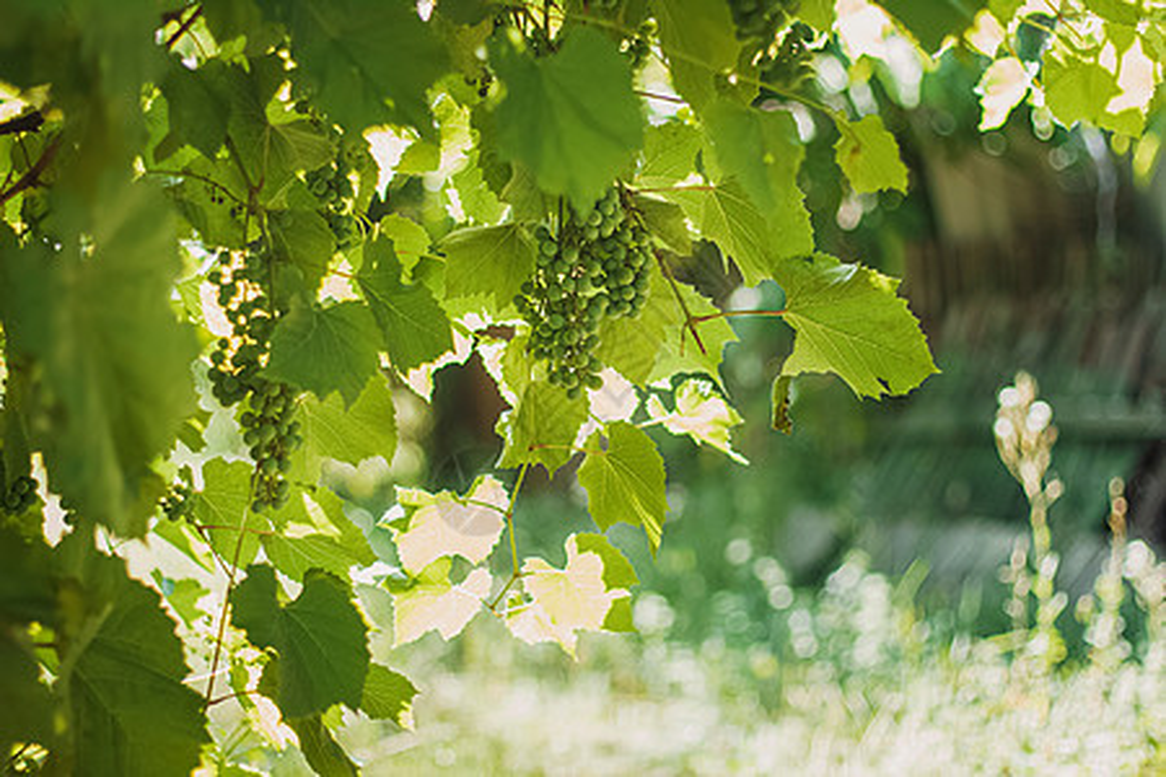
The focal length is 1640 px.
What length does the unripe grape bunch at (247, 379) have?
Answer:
Based on the photo, the length of the unripe grape bunch at (247, 379) is estimated at 17.6 centimetres.
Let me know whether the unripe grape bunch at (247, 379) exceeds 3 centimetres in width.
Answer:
yep
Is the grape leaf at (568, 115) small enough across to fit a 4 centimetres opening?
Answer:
nope
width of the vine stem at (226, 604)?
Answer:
A grasp on the vine stem at (226, 604) requires a jaw opening of about 0.4 centimetres.
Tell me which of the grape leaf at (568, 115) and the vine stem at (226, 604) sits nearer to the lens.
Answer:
Of the vine stem at (226, 604) and the grape leaf at (568, 115), the one nearer the lens is the grape leaf.
